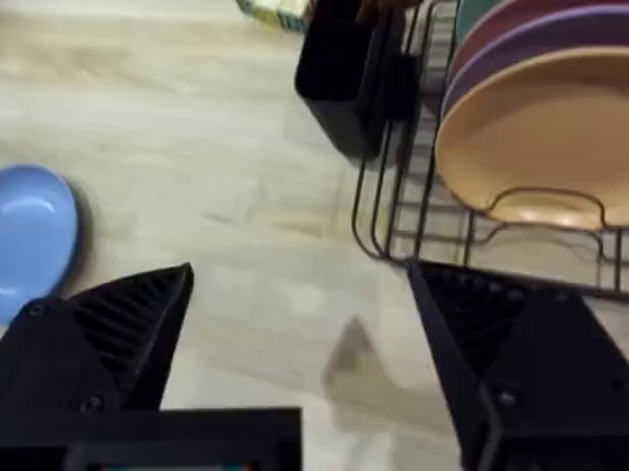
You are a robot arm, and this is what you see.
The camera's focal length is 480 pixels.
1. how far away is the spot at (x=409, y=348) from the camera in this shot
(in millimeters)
409
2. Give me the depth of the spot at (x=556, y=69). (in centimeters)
29.7
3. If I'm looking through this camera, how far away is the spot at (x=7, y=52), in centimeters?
61.8
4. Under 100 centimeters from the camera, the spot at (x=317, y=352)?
yes
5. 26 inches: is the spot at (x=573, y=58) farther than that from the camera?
no
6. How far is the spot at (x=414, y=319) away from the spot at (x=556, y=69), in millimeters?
218
